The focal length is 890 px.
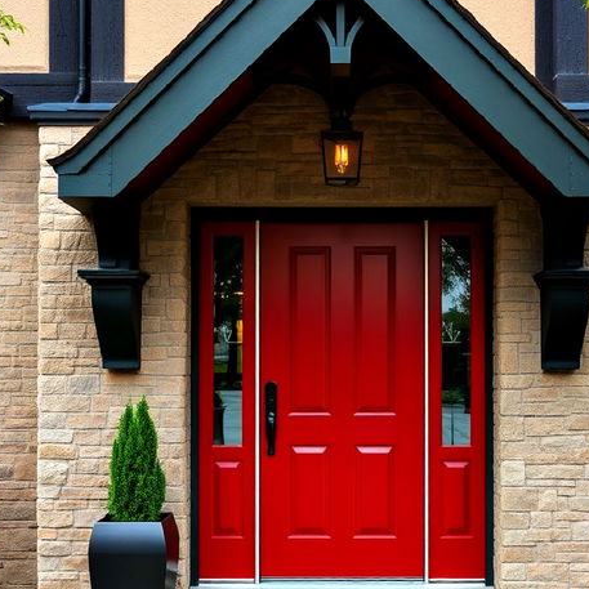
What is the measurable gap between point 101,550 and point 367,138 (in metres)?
2.99

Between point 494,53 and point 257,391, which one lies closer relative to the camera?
point 494,53

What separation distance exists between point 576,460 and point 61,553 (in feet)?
10.7

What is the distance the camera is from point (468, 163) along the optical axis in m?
5.72

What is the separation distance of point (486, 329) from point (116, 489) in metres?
2.55

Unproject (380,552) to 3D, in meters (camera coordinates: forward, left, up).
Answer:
(5.95, -0.57, -1.70)

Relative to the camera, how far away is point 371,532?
596 centimetres

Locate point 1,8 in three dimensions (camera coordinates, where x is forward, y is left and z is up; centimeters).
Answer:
(635, 208, 204)

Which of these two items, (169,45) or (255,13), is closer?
(255,13)

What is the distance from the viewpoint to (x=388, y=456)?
594 cm

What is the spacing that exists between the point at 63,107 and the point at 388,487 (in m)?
3.24

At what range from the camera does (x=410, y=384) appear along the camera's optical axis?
5928 millimetres

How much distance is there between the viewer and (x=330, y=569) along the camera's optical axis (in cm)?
595

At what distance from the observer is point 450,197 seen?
572cm

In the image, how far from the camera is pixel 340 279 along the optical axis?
5.93 m

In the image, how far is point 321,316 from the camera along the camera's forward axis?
5953mm

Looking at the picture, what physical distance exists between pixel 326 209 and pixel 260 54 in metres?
1.42

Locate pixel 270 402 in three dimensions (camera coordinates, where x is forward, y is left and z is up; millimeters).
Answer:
(5933, 160, -714)

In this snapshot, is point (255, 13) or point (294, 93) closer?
point (255, 13)

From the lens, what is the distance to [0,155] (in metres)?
6.44

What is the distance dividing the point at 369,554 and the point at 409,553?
0.86 feet
